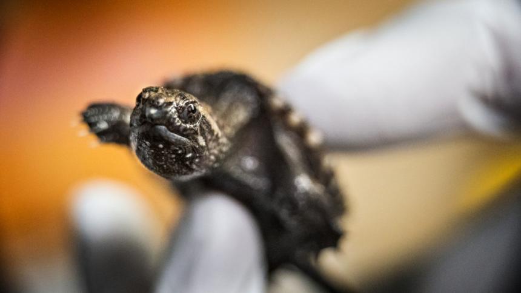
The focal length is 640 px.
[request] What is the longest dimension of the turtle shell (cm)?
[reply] 3 centimetres
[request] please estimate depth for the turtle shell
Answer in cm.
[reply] 8 centimetres
